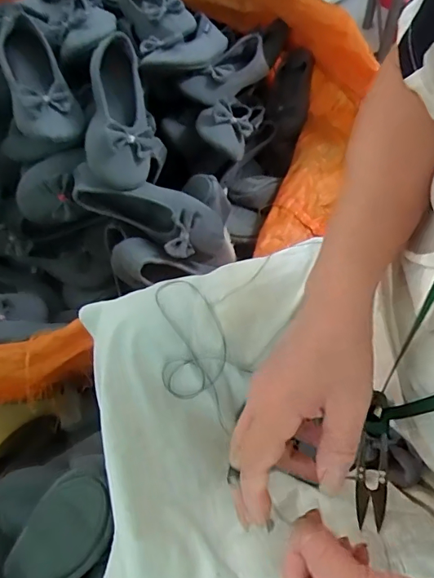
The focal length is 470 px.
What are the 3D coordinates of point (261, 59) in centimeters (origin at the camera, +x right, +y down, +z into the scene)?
(8.4, -43.1, 86.8)

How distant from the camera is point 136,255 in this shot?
2.209ft

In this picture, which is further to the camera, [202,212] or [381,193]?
[202,212]

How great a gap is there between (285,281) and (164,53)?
1.691 ft

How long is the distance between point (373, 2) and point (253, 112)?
2.151 ft

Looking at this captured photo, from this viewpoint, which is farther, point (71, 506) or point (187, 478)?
point (71, 506)

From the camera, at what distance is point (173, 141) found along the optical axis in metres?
0.836

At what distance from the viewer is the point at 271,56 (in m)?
1.039

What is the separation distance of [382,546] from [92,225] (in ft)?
2.063

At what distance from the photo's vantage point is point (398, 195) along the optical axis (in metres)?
0.332

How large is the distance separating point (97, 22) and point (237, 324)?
674 mm

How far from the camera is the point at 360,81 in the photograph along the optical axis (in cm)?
87.4

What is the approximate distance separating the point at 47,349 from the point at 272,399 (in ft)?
1.345

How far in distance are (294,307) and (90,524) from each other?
1.095 feet

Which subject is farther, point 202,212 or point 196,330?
point 202,212

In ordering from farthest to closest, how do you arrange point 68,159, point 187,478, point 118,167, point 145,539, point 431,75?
point 68,159
point 118,167
point 187,478
point 145,539
point 431,75

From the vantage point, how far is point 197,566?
0.351 meters

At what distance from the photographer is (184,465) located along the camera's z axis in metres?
0.430

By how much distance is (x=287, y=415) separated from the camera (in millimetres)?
284

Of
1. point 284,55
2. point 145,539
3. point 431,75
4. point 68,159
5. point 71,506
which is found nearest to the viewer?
point 431,75

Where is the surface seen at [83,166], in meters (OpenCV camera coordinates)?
(-0.200, -0.184, 0.704)

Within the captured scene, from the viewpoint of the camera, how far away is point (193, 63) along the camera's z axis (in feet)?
2.583

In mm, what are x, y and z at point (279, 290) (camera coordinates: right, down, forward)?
(60, 2, 450)
